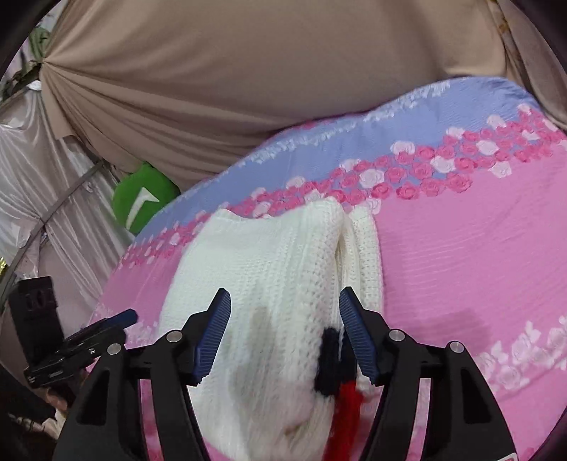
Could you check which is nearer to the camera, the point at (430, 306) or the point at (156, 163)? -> the point at (430, 306)
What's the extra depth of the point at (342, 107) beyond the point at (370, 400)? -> 34.9 cm
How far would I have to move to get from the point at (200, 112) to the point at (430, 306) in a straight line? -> 67.7 cm
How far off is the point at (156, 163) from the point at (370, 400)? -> 97.3 cm
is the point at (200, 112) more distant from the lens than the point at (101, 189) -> no
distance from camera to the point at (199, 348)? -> 7.1 cm
